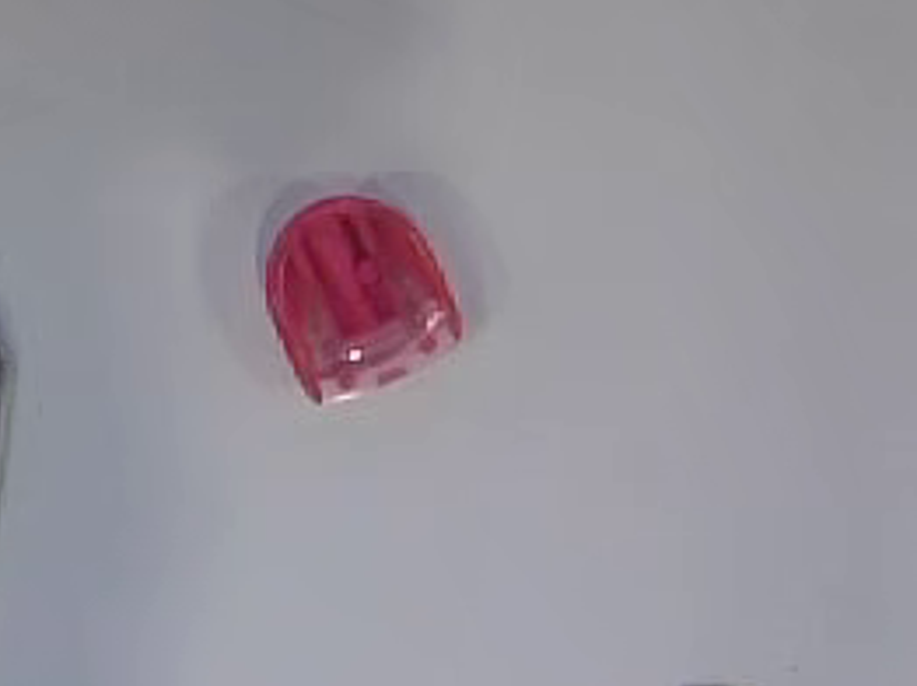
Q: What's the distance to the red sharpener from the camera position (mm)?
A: 358 millimetres
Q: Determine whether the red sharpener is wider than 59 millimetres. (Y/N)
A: N
